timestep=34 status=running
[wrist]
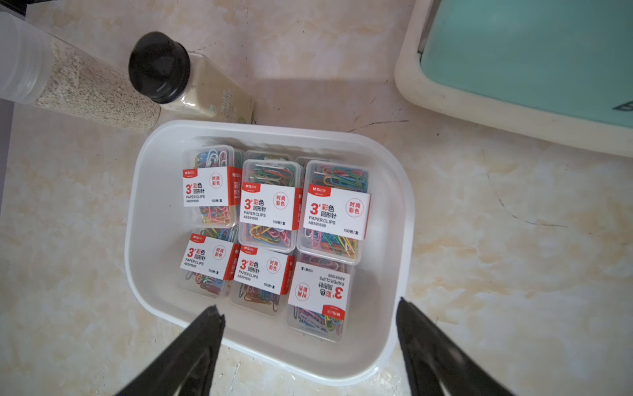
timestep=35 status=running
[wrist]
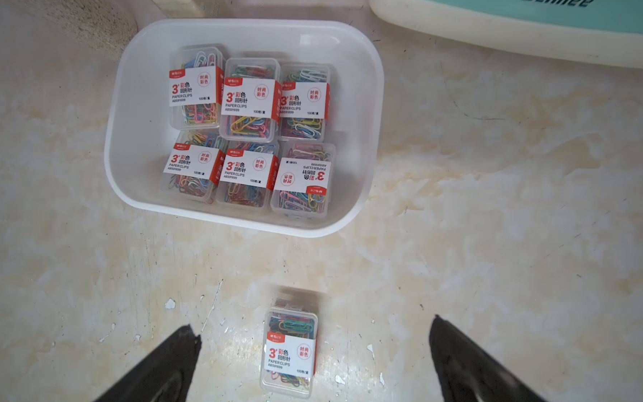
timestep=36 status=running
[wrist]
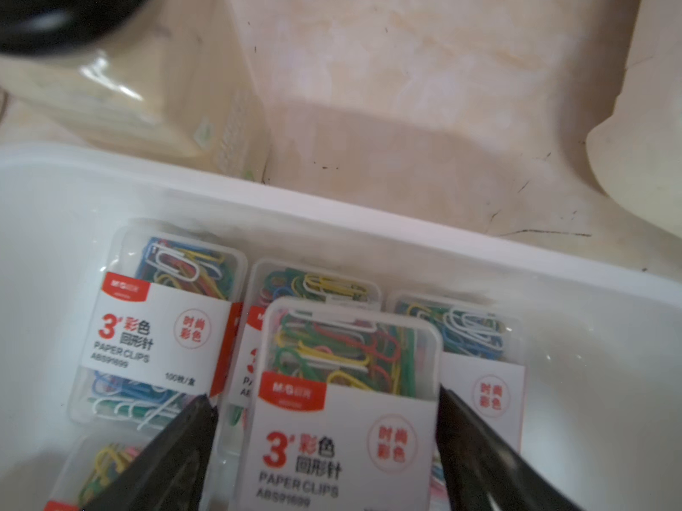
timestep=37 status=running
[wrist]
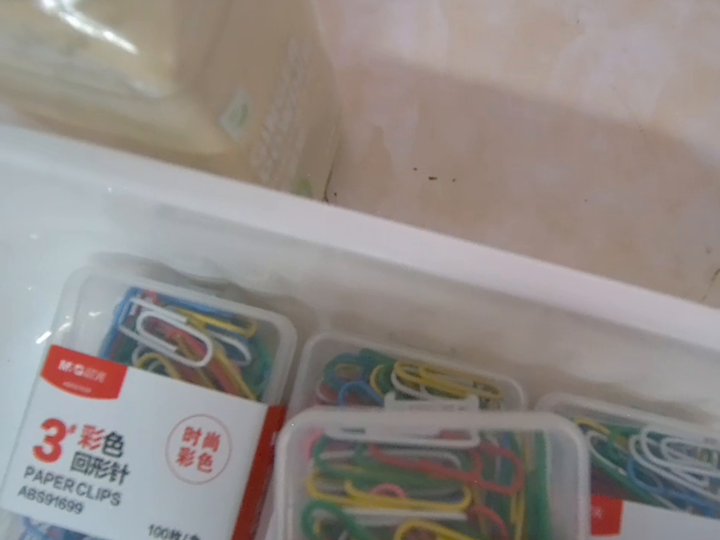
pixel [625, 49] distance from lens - 151 millimeters.
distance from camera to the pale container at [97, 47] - 76 millimeters.
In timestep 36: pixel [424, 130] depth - 151 millimeters.
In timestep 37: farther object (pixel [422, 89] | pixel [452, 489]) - Pixel [422, 89].
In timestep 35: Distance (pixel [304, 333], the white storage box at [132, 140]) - 248 millimeters.
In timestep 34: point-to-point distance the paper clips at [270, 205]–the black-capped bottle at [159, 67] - 122 millimeters.
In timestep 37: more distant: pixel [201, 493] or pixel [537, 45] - Pixel [537, 45].
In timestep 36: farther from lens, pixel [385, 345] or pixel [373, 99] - Pixel [373, 99].
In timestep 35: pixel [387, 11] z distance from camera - 242 millimeters.
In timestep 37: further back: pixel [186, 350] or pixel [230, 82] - Pixel [186, 350].
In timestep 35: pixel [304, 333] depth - 226 millimeters.
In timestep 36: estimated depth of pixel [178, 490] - 77 millimeters.
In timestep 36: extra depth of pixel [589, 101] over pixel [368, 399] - 76 millimeters.
